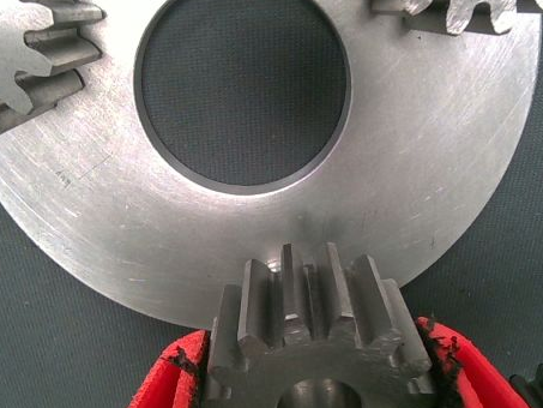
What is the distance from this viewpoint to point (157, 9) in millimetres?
101

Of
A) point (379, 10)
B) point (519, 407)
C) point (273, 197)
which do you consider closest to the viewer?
point (519, 407)

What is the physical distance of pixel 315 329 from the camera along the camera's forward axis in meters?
0.075

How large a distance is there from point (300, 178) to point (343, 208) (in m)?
0.014

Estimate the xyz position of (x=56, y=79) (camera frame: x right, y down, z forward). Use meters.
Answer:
(-0.044, -0.025, 0.093)

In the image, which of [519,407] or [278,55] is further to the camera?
[278,55]

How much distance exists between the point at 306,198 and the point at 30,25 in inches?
2.77

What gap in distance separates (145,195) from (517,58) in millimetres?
94

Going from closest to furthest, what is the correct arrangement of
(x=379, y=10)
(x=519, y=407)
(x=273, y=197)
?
(x=519, y=407)
(x=379, y=10)
(x=273, y=197)

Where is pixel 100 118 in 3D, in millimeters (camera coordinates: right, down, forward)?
(-41, -20, 109)

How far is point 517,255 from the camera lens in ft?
0.444

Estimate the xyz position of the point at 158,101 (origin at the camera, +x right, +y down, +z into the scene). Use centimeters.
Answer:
(-2.8, -2.5, 11.5)

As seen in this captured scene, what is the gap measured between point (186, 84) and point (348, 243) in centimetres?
5.8

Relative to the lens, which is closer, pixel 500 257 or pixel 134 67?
pixel 134 67

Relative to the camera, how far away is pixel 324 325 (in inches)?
2.96

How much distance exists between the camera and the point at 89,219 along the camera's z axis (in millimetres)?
119

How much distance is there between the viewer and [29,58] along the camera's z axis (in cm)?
7.9

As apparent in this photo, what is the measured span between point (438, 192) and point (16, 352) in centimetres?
13.8

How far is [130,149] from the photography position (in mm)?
112

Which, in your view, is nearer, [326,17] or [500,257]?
[326,17]

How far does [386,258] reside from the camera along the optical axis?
12.5cm

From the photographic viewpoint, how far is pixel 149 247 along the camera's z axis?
12.3 cm

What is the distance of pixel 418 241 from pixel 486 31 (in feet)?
0.194
